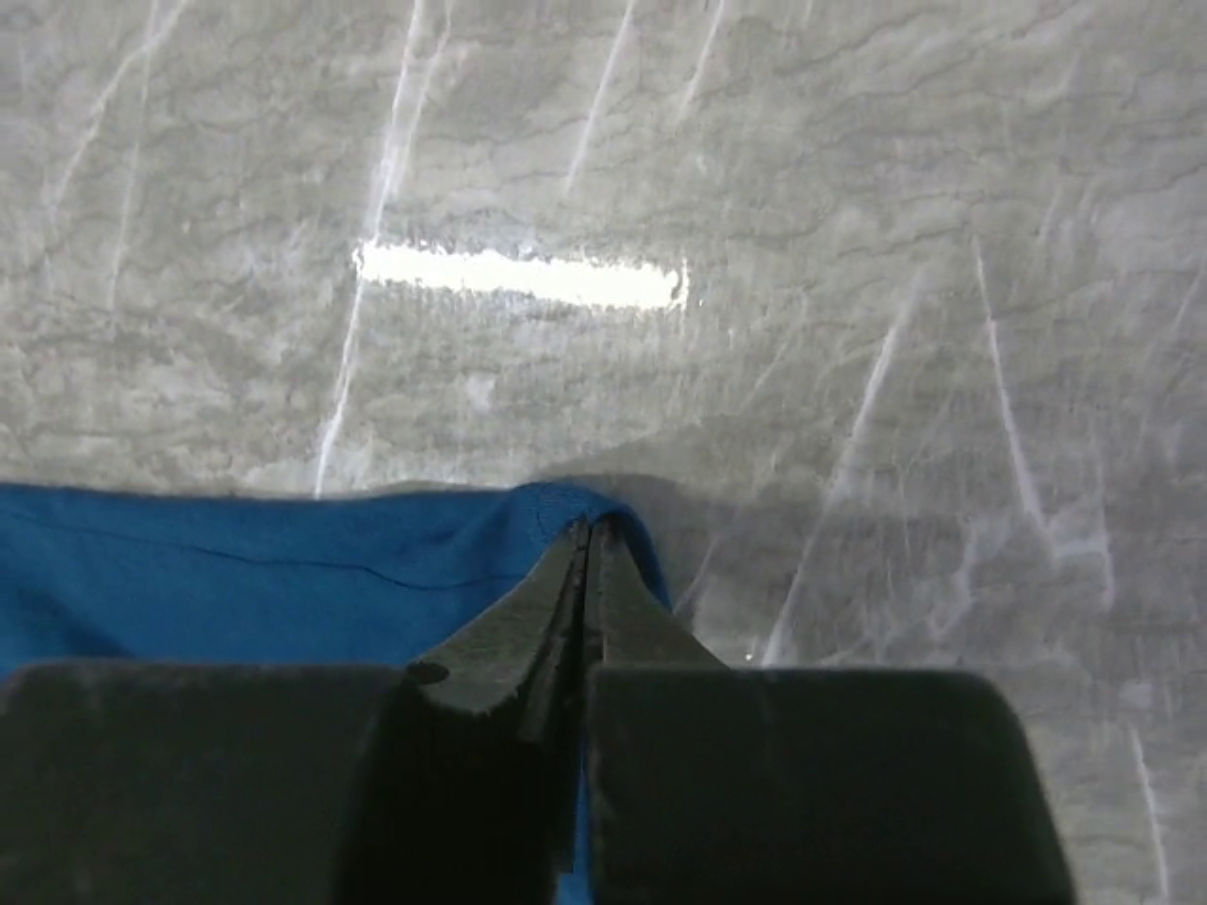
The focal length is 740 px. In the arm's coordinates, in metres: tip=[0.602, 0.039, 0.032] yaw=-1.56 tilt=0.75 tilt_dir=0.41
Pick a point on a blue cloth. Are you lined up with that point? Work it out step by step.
Blue cloth: at (106, 574)
Spot straight below the gripper: (613, 524)
Error right in the picture ~ -0.162 m
Error up in the picture ~ -0.031 m
Picture right, in the arm's axes = (cos(yaw), sin(yaw)) = (cos(-1.56), sin(-1.56)) = (0.011, -1.000)
Picture up, in the arm's axes = (-sin(yaw), cos(yaw)) = (1.000, 0.011)
Move = error right * picture right + error up * picture up = -0.162 * (0.011, -1.000) + (-0.031) * (1.000, 0.011) = (-0.033, 0.162) m
Goal = tip + move = (0.602, 0.039) + (-0.033, 0.162) = (0.569, 0.201) m
Distance to move = sqrt((-0.033)**2 + 0.162**2) = 0.165 m
Lined up (within 0.02 m)? 0.165 >= 0.02, so no
